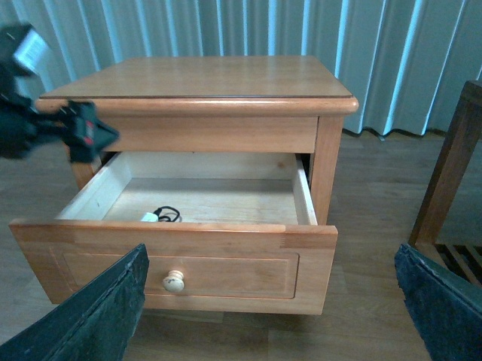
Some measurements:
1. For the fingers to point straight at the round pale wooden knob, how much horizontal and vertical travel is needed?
left: 86 millimeters, then down: 199 millimeters
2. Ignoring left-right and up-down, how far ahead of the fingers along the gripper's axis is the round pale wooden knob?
165 millimeters
